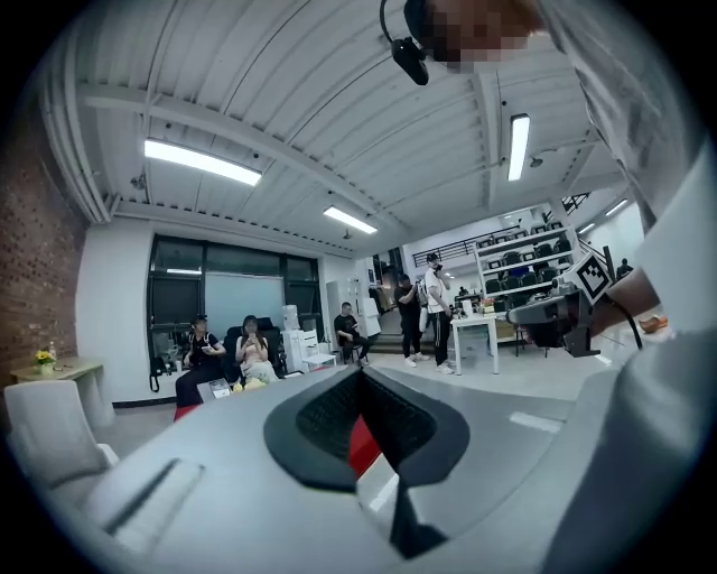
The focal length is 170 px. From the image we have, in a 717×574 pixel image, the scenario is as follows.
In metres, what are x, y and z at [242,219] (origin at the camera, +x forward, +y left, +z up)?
(2.624, 2.074, 1.146)

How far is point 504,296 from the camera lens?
2.66 meters

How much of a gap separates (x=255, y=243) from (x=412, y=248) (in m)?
4.94

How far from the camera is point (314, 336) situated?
9.290 ft

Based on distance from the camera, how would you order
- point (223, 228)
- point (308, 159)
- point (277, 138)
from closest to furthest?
1. point (277, 138)
2. point (308, 159)
3. point (223, 228)

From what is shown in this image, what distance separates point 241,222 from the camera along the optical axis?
8.866 ft

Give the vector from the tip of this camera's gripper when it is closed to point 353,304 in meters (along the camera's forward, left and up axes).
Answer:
(4.197, 0.099, -0.515)

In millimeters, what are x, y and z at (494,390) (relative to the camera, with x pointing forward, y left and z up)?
(1369, -1521, -1201)

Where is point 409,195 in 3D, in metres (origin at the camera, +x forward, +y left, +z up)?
(2.731, -0.927, 1.535)

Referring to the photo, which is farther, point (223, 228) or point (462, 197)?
point (462, 197)

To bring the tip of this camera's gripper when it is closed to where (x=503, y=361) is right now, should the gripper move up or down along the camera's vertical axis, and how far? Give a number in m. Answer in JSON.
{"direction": "down", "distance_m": 1.156}

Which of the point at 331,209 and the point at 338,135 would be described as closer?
the point at 338,135

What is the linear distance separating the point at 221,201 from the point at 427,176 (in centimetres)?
318.8

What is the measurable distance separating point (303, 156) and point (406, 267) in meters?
4.86

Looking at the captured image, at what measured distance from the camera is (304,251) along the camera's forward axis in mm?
3960

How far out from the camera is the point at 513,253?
2.46 m

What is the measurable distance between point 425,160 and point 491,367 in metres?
3.09

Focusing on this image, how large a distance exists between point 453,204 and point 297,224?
128.78 inches

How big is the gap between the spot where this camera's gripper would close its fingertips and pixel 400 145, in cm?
236.1

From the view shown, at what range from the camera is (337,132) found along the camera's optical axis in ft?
4.70

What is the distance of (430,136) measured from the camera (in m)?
1.52

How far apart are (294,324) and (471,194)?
424.3 centimetres

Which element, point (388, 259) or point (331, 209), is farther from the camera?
point (388, 259)

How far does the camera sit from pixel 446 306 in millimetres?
2290

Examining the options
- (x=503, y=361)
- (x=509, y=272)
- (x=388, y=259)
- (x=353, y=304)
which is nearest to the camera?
(x=503, y=361)

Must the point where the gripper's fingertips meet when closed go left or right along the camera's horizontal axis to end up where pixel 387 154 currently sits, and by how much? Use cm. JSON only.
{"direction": "right", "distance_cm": 36.7}

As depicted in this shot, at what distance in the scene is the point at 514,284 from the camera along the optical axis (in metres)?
2.43
